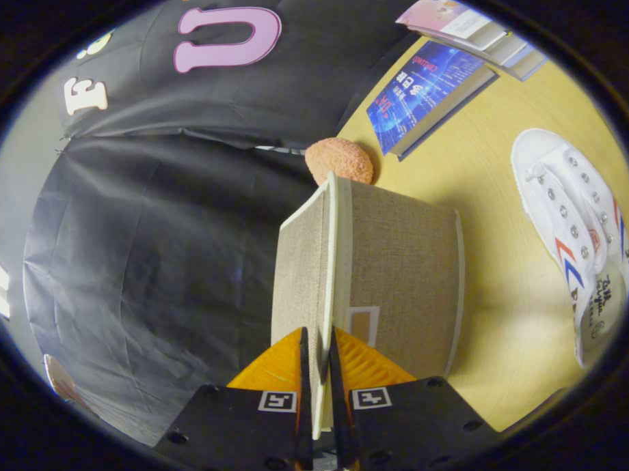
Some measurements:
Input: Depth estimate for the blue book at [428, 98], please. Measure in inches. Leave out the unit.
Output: 9.2
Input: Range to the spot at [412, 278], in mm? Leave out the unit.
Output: 162
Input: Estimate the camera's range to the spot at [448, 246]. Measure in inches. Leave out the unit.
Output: 7.4
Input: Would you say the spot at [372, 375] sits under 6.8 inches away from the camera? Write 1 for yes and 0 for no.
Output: 1
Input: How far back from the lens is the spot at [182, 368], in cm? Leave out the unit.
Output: 45.0
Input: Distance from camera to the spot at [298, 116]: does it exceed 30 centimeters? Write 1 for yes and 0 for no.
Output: 1
